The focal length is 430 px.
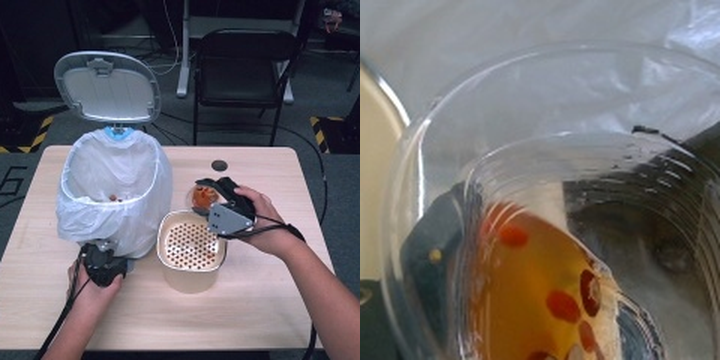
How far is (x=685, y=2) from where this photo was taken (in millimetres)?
138

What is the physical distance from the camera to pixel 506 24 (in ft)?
0.468

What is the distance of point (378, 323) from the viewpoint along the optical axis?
0.224ft

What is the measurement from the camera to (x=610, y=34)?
13.5 cm

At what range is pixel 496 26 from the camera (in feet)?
0.472

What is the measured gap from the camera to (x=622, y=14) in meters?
0.140

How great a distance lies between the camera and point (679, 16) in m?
0.140

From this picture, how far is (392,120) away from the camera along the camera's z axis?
0.501 feet

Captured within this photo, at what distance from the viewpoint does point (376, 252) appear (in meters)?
0.145
